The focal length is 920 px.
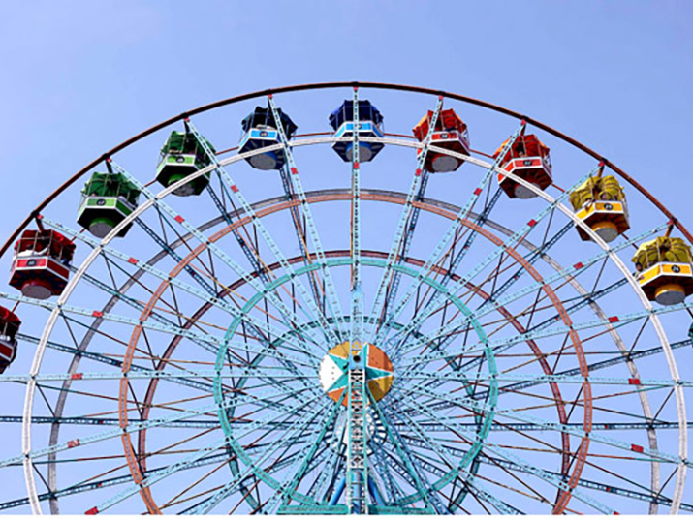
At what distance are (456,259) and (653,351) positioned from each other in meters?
6.35

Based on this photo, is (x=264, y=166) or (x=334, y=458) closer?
(x=334, y=458)

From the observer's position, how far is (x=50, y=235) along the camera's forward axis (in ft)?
91.2

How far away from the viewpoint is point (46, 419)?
27.0 meters

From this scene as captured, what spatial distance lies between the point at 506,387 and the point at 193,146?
12225 mm

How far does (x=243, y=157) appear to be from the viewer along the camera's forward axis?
91.2ft

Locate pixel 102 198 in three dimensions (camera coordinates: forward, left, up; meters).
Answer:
(28.13, 7.46, 1.88)

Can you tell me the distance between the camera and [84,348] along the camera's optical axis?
28.0 metres

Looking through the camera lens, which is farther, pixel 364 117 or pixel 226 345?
pixel 364 117

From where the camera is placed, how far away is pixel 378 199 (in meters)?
29.2

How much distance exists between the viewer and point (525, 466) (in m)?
22.7

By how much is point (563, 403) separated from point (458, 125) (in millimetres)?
9057

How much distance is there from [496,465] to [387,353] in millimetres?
4578

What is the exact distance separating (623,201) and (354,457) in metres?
11.6

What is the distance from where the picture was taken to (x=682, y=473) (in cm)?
2339

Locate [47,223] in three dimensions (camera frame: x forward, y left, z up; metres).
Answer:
(26.83, 8.72, 1.06)

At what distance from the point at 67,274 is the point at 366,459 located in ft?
38.7

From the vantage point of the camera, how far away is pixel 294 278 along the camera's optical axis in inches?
958

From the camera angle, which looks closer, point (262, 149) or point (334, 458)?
point (334, 458)

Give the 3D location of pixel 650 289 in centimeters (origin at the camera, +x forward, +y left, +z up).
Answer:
(2630, -873, -85)

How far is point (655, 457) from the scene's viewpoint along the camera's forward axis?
24.0 m
